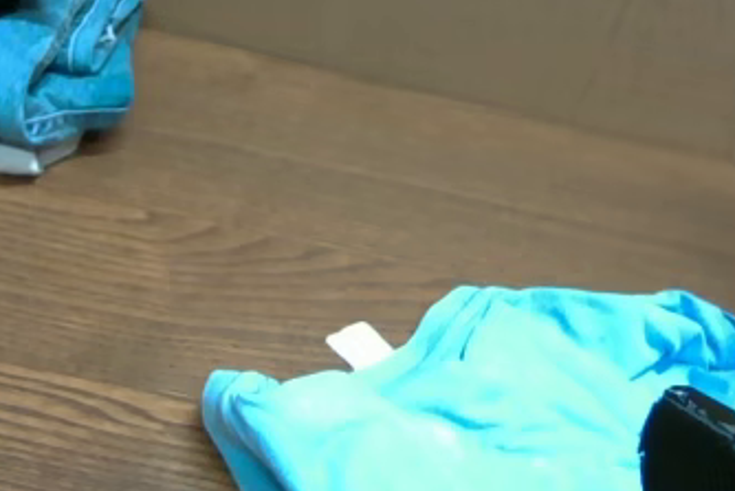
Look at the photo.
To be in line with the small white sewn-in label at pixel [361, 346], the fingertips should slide 24 mm to the right.
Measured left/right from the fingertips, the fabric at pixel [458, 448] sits 61 mm to the right.
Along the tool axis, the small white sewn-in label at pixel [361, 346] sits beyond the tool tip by 198 mm.
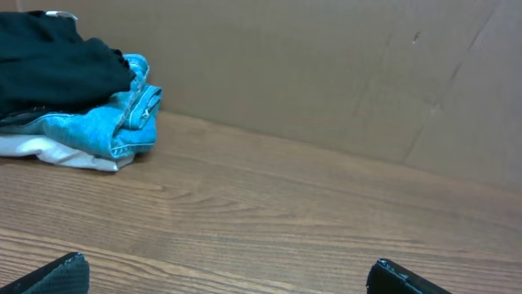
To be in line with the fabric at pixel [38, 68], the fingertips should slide 228 mm to the left.
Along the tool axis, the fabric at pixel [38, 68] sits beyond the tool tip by 292 mm.
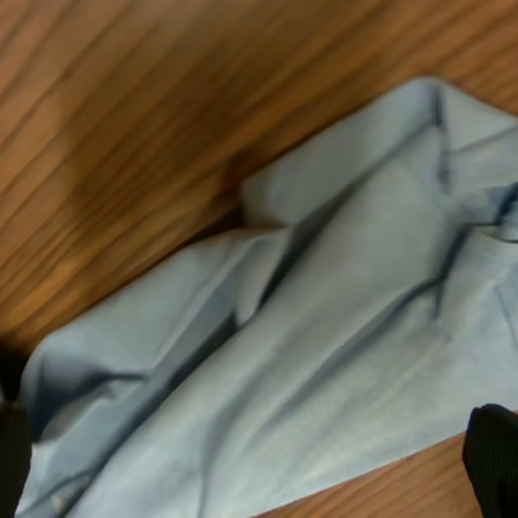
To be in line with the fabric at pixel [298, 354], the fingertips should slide 20 mm to the right.
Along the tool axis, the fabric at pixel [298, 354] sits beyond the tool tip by 86 mm.
